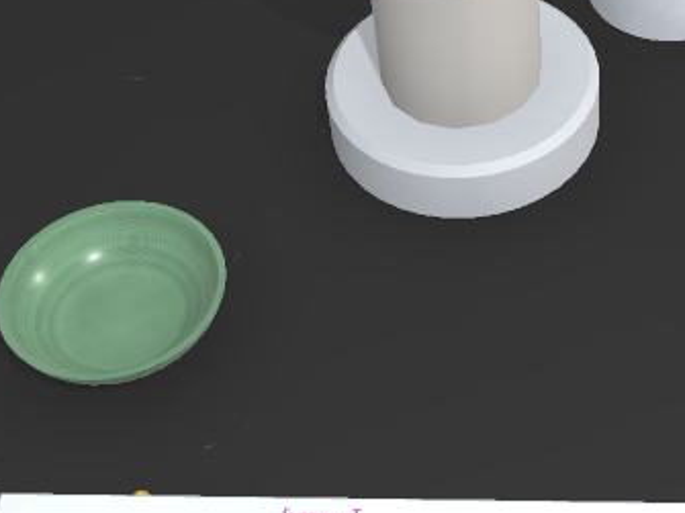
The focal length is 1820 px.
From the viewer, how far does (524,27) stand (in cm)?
79.2

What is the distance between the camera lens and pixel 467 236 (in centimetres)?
82.3

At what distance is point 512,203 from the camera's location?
2.697 feet

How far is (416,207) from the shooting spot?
32.57 inches

